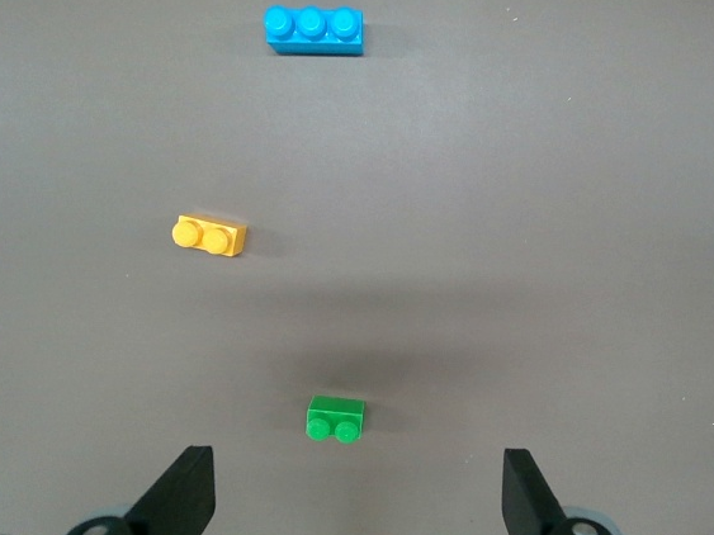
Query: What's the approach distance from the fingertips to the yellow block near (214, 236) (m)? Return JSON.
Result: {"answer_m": 0.354}
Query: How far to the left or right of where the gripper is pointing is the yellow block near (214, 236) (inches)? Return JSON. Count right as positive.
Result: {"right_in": -6.9}
